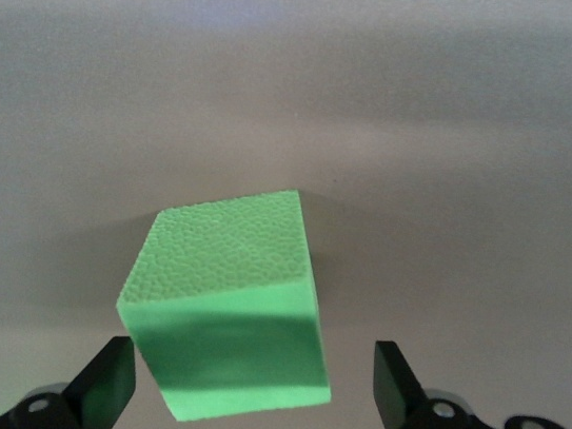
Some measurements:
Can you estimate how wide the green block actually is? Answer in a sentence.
The width of the green block is 5.9 centimeters.

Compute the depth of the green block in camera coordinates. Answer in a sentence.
The distance from the camera to the green block is 12.5 centimeters.

